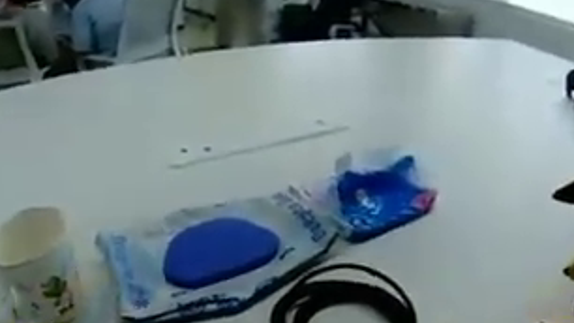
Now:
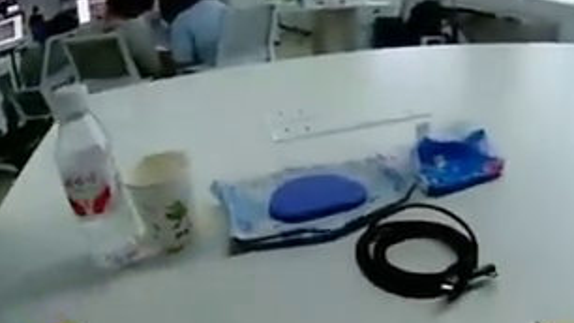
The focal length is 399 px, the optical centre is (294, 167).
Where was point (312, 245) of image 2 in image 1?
[216, 319]
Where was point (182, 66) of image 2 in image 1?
[82, 55]
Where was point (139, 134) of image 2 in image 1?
[21, 156]
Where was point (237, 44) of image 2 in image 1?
[139, 32]
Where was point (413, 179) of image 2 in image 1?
[334, 227]
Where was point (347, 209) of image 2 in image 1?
[258, 267]
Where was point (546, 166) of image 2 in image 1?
[480, 195]
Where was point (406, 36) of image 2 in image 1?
[315, 25]
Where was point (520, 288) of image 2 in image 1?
out of view
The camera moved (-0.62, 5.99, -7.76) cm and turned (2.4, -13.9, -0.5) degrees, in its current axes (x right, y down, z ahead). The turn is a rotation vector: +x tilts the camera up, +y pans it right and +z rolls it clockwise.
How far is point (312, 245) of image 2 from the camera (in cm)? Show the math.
Match in image 1: (216, 319)
Lens distortion: too large to triangulate
Depth ≈ 38.2 cm
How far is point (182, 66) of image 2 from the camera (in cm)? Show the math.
Match in image 1: (82, 55)
Lens distortion: too large to triangulate
Depth ≈ 212.8 cm
